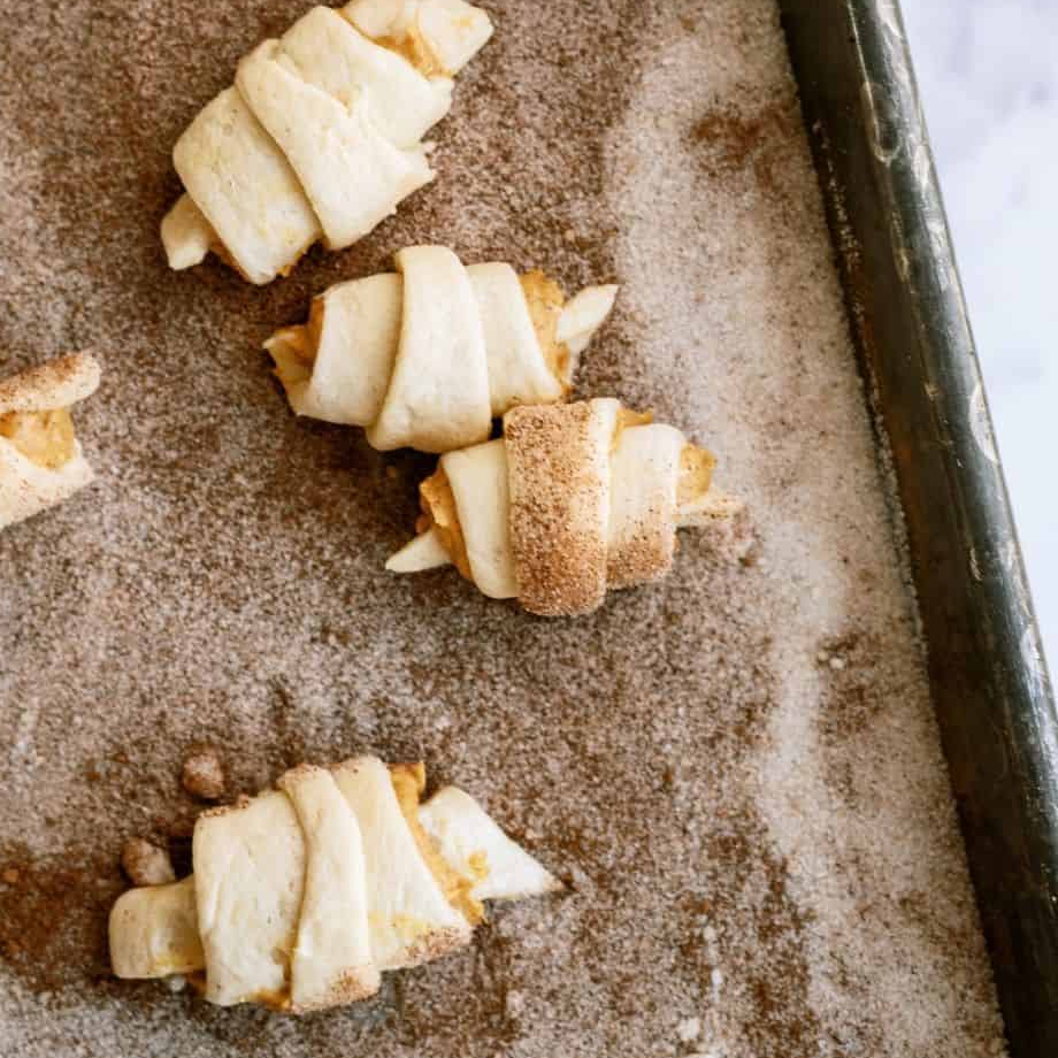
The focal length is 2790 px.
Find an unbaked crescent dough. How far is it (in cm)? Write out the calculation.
Pixel: (324, 889)
Opposite edges: (109, 943), (519, 844)
Apparent span = sqrt((519 - 109)**2 + (943 - 844)**2) = 422 px
Actual span ~ 8.0 cm
Depth = focal length * actual span / apparent span = 2790 * 8.0 / 422 = 52.9 cm
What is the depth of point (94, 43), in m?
0.557
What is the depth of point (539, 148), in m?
0.557
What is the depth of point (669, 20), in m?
0.558
